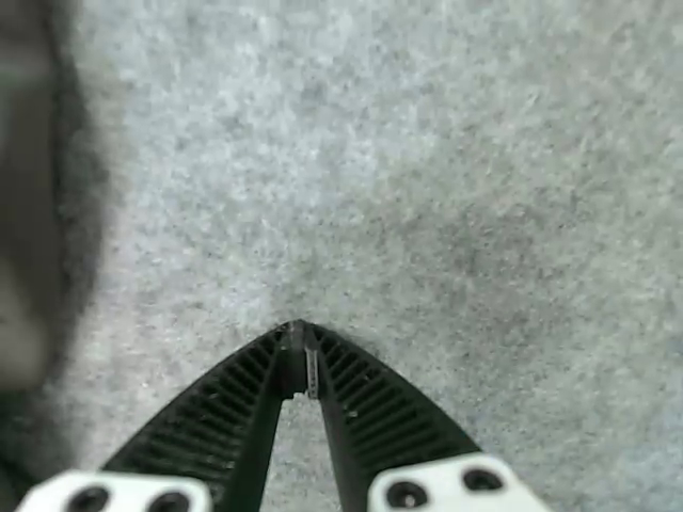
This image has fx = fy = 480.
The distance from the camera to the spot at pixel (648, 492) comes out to 14.2 centimeters.
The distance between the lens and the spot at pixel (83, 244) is 11.1 centimeters.
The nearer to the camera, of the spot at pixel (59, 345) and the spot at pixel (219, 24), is the spot at pixel (219, 24).
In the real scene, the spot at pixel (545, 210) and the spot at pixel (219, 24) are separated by 8.0 centimeters, point to point.
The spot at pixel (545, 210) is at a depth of 11.0 centimeters.
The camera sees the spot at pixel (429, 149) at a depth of 10.5 centimeters.
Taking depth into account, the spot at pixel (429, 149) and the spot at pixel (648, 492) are 12.4 centimeters apart.
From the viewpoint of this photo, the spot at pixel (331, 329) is 12.0 centimeters away.
